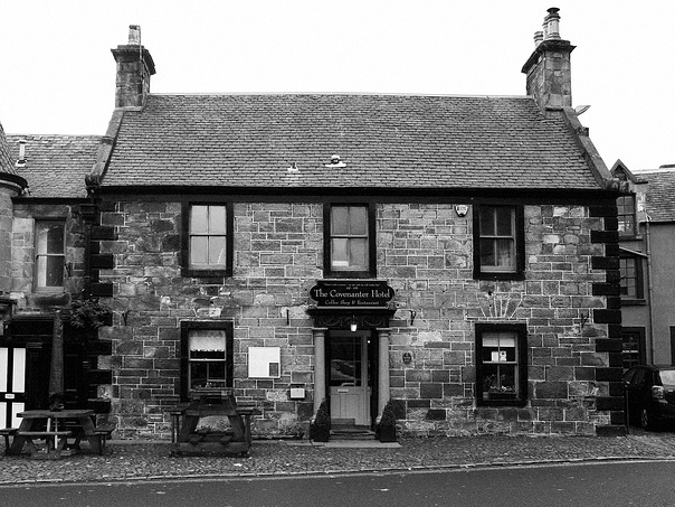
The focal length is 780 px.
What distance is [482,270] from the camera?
17138mm

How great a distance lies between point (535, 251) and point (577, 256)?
94 cm

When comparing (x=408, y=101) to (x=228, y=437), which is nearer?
(x=228, y=437)

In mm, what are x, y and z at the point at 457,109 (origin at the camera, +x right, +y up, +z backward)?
(3159, 3790, -20373)

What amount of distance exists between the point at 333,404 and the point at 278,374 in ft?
5.08

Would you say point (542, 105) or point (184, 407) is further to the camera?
point (542, 105)

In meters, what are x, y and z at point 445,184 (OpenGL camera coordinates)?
(2.38, 1.53, -17.11)

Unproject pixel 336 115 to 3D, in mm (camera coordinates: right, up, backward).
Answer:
(-14, 3498, -19735)

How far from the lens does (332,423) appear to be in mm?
17032

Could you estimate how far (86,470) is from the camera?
500 inches

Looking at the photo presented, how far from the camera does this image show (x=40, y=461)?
44.9 ft

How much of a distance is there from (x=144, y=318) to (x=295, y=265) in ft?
11.2

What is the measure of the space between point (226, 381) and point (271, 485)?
4965 mm

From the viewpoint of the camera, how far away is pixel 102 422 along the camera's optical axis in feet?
53.0

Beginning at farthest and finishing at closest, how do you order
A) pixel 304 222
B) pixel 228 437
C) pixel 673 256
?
pixel 673 256
pixel 304 222
pixel 228 437

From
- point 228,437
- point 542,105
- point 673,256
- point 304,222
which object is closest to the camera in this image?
point 228,437

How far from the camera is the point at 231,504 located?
10.2 m

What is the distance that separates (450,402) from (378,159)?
5.74 m

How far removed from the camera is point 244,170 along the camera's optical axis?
1743cm

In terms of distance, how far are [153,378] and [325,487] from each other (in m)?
6.18

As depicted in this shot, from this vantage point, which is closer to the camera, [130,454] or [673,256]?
[130,454]

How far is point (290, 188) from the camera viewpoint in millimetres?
16850

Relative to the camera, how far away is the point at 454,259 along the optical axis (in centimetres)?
1703
